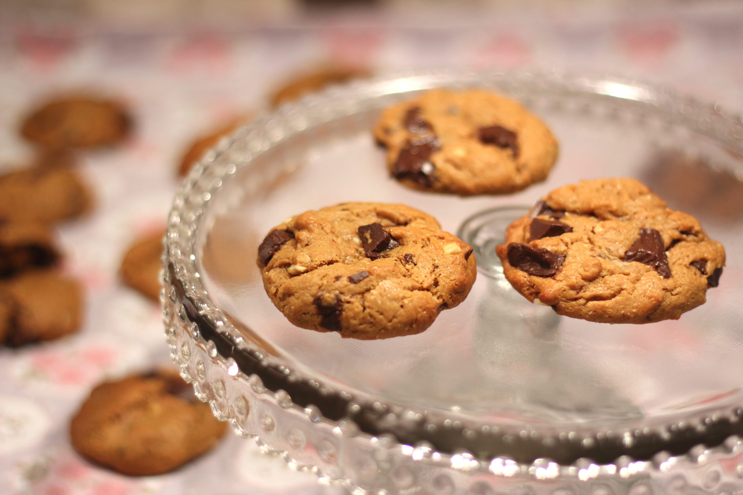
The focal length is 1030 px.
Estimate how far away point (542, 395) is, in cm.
31.8
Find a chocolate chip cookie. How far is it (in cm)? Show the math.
Position in the image: (610, 255)
Endpoints: (499, 246), (721, 266)
Apparent size = sqrt((721 - 499)^2 + (266 - 246)^2) = 223 px
Real size: about 7.6 cm
Distance from the camera = focal length * real size / apparent size = 1030 * 7.6 / 223 = 35.1 cm
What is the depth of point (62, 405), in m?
0.473
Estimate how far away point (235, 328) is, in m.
0.333
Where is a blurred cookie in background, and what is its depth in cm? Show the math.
Position in the image: (144, 424)
Endpoints: (70, 427), (226, 423)
Apparent size = sqrt((226 - 70)^2 + (427 - 423)^2) = 156 px
Real size: about 6.7 cm
Distance from the camera = focal length * real size / apparent size = 1030 * 6.7 / 156 = 44.2 cm
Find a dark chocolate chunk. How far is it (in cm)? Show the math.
Position in the image: (534, 260)
Endpoints: (508, 252), (561, 266)
Apparent size = sqrt((561 - 508)^2 + (266 - 252)^2) = 55 px
Real size: about 1.8 cm
Distance from the camera = focal length * real size / apparent size = 1030 * 1.8 / 55 = 33.7 cm
